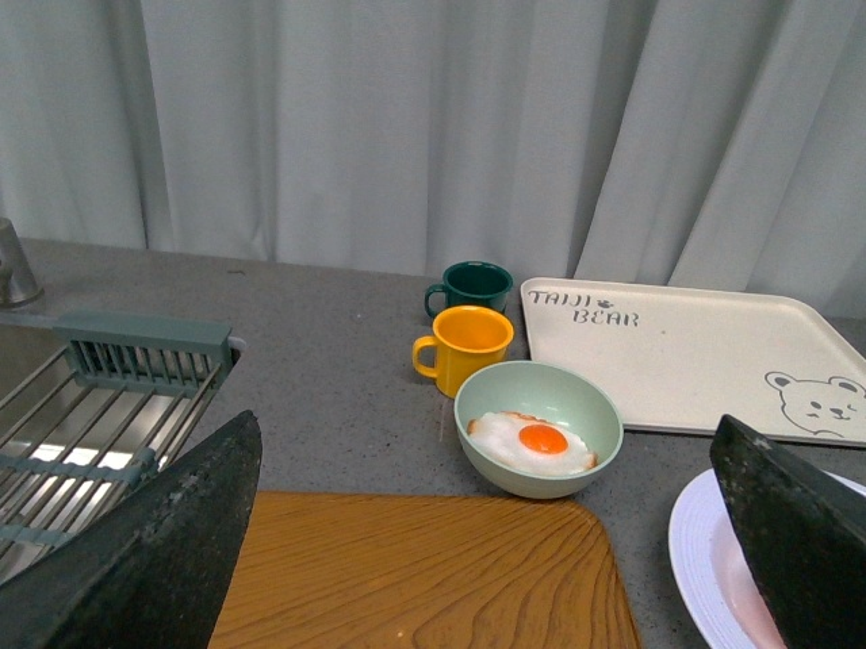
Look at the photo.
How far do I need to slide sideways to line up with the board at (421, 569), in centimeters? 1.7 cm to the left
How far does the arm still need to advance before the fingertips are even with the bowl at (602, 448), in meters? around 0.249 m
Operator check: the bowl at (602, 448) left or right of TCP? right
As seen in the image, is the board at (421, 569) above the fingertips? no
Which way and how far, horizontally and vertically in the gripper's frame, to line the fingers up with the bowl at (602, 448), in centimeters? 12.7 cm to the right / 23.0 cm down
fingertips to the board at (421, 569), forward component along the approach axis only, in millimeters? around 152 mm
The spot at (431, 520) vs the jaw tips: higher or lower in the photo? lower
